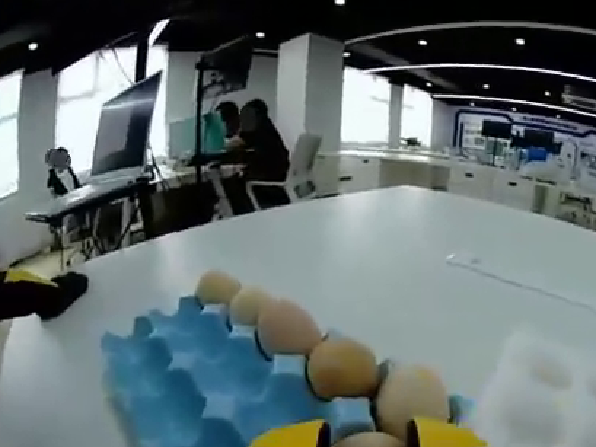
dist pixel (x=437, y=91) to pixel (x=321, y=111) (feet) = 10.6
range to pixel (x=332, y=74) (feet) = 15.2
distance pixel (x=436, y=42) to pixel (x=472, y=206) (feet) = 16.2
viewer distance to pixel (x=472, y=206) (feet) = 2.6
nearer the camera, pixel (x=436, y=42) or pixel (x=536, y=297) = pixel (x=536, y=297)
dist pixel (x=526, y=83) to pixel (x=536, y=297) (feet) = 23.2
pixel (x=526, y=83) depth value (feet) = 15.7
